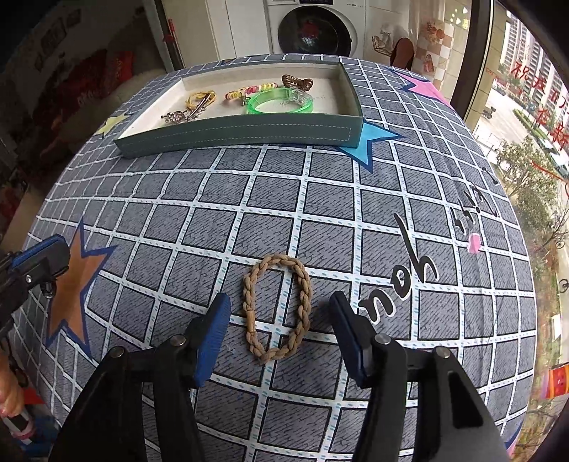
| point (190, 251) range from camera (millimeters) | 152 |
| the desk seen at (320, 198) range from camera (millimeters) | 162 |
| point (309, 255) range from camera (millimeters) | 142 |
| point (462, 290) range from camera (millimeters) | 116 |
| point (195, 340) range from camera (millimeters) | 76 |
